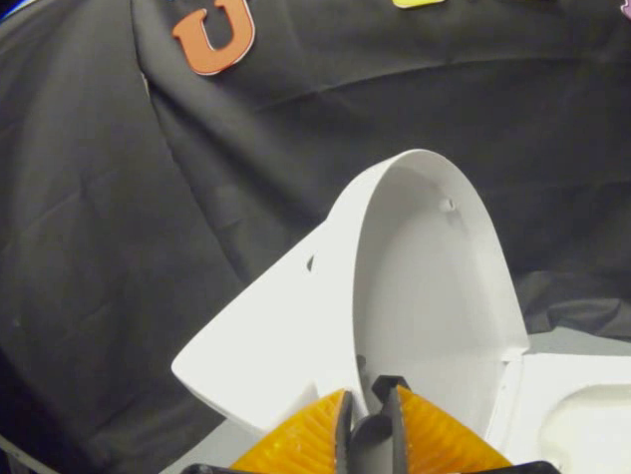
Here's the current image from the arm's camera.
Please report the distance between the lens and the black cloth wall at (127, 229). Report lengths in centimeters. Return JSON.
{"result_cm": 106.7}

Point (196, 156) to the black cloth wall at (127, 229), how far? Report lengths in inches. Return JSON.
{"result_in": 16.0}

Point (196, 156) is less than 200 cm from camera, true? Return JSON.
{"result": true}

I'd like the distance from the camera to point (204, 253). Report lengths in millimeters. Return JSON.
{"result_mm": 1260}

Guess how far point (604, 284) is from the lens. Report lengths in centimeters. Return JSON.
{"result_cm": 71.9}

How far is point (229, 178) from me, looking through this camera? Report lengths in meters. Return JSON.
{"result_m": 1.140}

